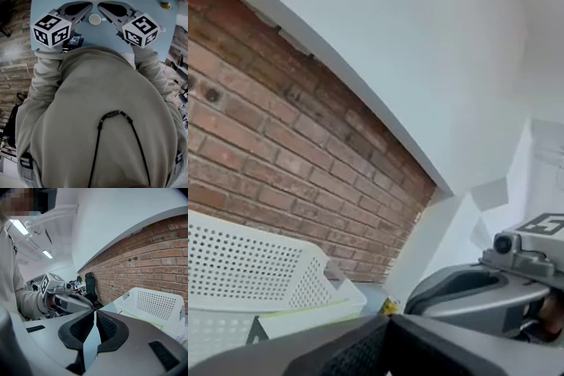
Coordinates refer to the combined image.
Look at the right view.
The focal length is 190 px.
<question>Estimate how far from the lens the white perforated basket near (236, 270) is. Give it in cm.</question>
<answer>37.5</answer>
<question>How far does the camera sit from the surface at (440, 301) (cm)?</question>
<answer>10.5</answer>
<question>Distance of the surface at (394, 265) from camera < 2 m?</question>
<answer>yes</answer>
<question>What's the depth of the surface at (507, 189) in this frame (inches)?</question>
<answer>39.8</answer>
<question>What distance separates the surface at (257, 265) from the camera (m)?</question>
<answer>0.410</answer>
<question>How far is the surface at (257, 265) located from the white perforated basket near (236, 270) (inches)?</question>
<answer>2.1</answer>
